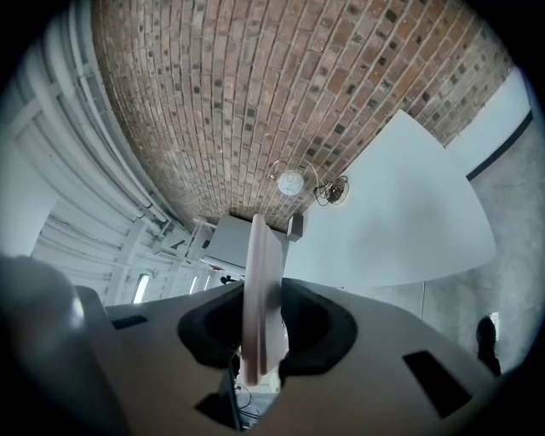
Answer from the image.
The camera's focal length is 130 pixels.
| measured depth of the spot at pixel <270, 156> (mm) | 718 |
| the spot at pixel <320, 262> range from camera (mm) | 645 |
| the spot at pixel <190, 136> distance from viewpoint (mm) | 671 |
